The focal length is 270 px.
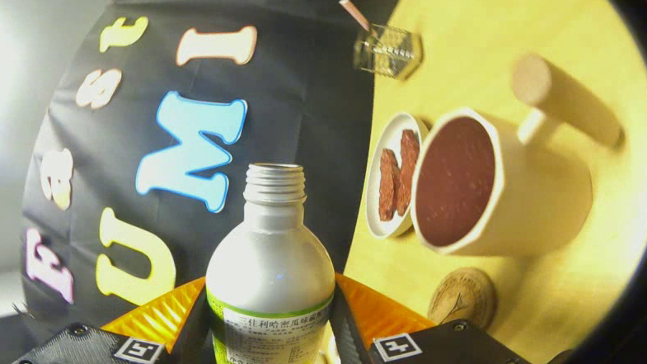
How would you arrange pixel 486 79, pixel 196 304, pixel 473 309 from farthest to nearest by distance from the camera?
1. pixel 486 79
2. pixel 473 309
3. pixel 196 304

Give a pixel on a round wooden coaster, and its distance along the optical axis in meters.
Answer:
[462, 298], 0.193 meters

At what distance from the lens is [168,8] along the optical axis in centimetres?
69.7

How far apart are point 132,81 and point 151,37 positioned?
0.215 meters

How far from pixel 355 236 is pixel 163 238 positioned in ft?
1.548

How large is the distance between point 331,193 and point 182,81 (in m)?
0.553

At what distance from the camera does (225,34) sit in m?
0.682

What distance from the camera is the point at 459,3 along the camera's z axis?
263mm

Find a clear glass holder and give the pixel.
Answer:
(387, 51)

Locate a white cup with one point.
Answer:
(546,192)

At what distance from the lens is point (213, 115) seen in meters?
0.642

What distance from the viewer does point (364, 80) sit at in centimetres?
69.0

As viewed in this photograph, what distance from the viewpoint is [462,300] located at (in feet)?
0.629

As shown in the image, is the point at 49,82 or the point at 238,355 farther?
the point at 49,82

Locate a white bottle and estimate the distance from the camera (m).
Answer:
[269,275], 0.103 m

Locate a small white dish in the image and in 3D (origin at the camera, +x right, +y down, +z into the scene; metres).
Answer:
(374, 222), at (0.082, 0.073, 0.420)

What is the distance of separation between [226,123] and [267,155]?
0.486ft

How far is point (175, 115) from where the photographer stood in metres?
0.634

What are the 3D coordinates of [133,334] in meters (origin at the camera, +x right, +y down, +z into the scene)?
(-0.068, 0.070, 0.068)

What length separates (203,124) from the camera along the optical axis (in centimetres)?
63.7

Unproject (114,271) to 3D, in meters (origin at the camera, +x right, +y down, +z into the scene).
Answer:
(-0.566, 0.305, 0.555)

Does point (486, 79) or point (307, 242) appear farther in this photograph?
point (486, 79)
